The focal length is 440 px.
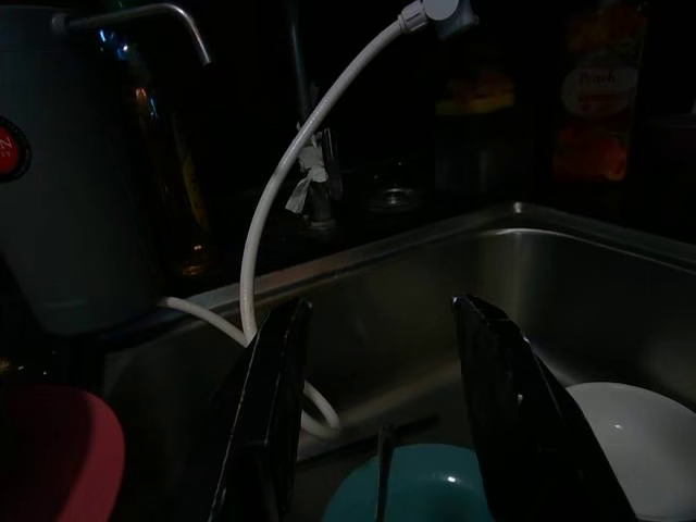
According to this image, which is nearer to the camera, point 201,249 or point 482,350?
point 482,350

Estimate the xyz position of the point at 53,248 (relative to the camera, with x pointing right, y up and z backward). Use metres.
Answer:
(-0.229, 0.008, -0.340)

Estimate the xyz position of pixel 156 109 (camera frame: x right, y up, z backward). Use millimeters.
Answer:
(-176, 137, -401)

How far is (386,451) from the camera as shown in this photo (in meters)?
0.468

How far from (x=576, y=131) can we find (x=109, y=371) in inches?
23.04

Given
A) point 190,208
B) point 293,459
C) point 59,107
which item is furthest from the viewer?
point 190,208

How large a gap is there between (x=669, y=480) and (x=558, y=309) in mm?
201

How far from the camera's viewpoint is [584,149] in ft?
1.821

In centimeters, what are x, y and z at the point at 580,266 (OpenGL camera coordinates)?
(26.9, -1.0, -50.8)

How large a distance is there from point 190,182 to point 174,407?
0.216m

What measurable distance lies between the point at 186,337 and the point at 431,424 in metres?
0.293

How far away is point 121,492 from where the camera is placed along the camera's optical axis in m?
0.201

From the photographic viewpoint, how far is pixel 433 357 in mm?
557

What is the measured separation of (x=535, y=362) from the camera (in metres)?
0.077

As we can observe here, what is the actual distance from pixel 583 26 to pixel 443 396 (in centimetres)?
47.2

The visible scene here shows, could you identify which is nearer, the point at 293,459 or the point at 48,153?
the point at 293,459

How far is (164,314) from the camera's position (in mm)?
429

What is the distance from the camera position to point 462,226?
0.545m

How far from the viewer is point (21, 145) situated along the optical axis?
30.5 centimetres

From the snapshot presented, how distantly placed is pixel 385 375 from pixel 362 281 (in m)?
0.131

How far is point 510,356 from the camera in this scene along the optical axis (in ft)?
0.258

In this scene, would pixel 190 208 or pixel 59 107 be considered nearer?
pixel 59 107

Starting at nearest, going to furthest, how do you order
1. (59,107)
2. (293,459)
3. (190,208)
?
(293,459), (59,107), (190,208)
